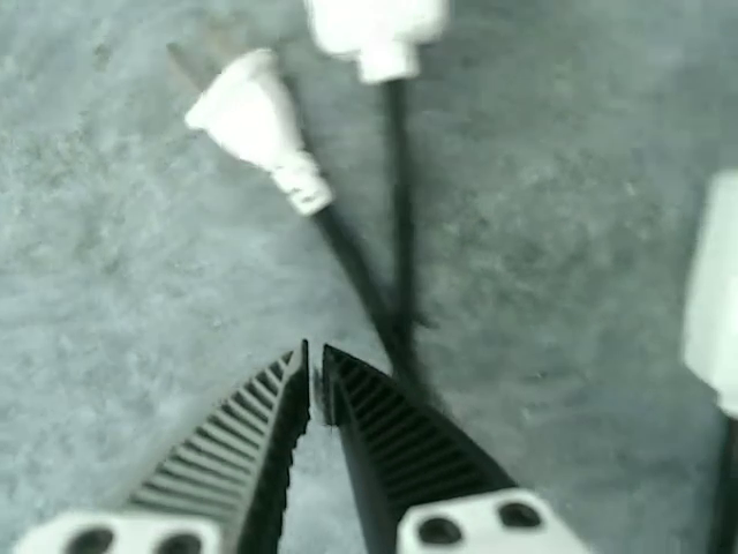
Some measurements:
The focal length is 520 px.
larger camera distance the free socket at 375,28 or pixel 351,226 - Pixel 351,226.
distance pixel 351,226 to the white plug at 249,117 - 3.3 centimeters.
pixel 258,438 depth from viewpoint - 9.2 centimeters.
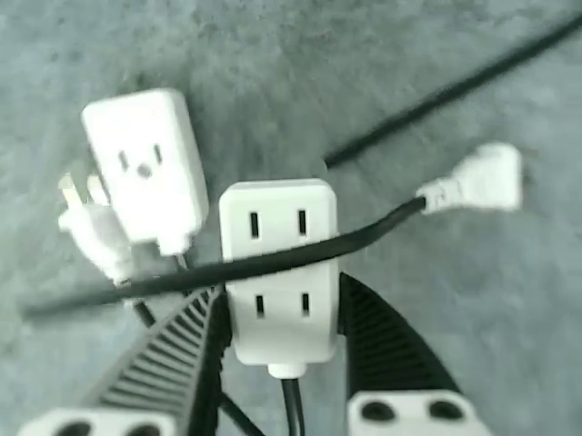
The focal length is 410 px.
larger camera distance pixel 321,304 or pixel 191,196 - Pixel 191,196.
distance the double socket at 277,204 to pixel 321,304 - 2.9 centimeters.
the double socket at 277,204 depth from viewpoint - 10.3 centimeters.
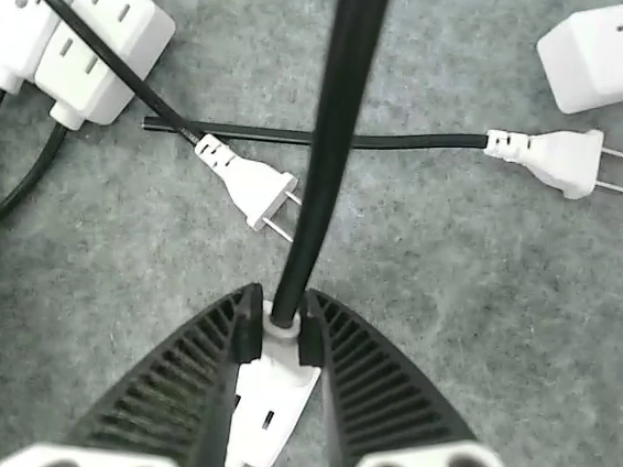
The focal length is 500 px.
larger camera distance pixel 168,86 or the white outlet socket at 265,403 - Pixel 168,86.
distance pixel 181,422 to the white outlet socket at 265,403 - 9.2 centimeters.
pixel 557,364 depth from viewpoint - 18.3 centimeters.
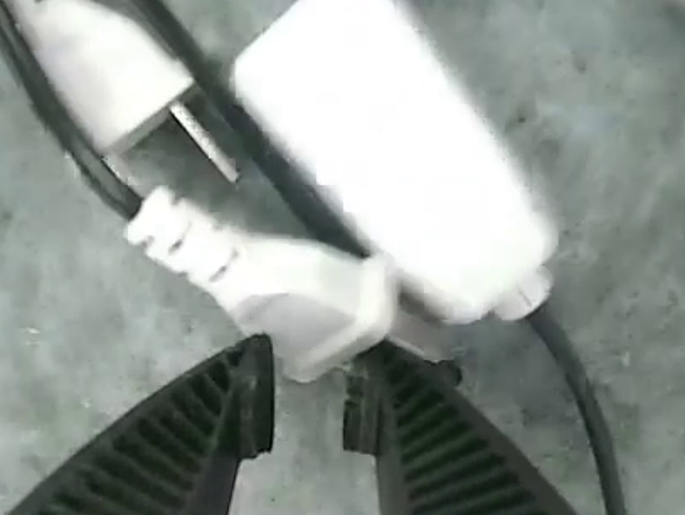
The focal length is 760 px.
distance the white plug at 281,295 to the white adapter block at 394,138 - 3.1 centimeters.
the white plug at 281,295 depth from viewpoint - 12.2 centimeters.
